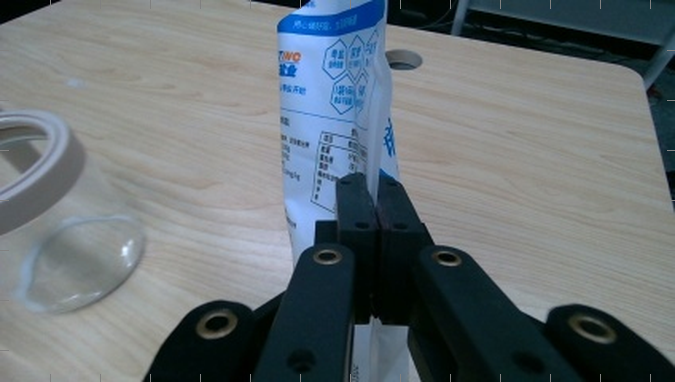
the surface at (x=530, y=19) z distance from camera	134.4 cm.
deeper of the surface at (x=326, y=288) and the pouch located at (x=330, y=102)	The pouch located at (x=330, y=102).
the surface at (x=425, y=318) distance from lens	7.2 cm.
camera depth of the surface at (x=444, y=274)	6.8 cm.
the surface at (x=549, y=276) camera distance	21.8 cm.
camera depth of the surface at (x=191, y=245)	23.7 cm.
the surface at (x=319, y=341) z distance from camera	5.2 cm.
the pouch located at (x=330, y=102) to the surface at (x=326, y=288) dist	8.2 cm.
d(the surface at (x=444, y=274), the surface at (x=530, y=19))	163.0 cm.
